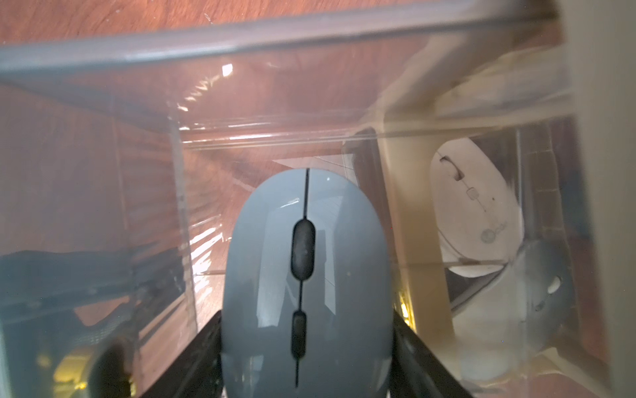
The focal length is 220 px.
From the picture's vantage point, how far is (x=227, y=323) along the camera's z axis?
0.079m

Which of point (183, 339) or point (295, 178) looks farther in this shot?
point (183, 339)

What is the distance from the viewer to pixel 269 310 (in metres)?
0.075

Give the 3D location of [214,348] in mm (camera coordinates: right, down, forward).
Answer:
(-33, 49, 78)

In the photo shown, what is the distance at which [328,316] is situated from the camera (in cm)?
7.4

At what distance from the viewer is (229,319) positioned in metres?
0.079

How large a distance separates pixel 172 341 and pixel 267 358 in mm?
157

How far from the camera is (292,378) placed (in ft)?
0.237

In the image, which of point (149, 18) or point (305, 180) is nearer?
point (305, 180)

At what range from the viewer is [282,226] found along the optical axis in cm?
8.0

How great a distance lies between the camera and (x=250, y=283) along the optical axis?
7.8 centimetres

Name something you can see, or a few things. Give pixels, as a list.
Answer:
- white mouse (478, 206)
- clear smoky drawer (103, 58)
- dark grey mouse (306, 241)

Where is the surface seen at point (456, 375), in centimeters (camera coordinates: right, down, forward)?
(10.1, 11.5, 15.4)

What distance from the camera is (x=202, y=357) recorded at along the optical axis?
0.072 meters

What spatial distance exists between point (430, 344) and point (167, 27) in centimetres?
28.2

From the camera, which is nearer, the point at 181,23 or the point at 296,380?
the point at 296,380

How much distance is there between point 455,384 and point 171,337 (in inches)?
7.96

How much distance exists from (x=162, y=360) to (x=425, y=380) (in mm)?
206
